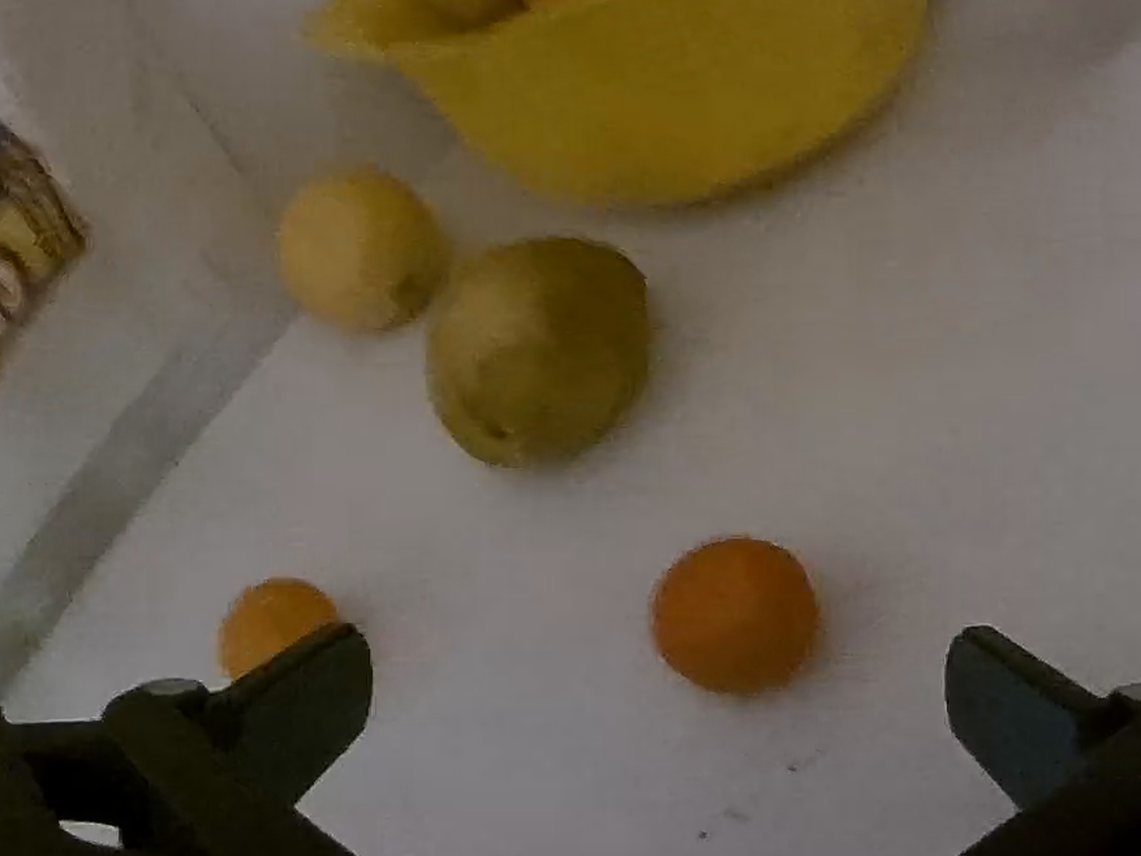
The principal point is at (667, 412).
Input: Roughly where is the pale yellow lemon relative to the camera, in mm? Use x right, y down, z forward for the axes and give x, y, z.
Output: (-98, -51, 303)
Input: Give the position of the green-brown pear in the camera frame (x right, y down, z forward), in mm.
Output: (-29, -13, 232)
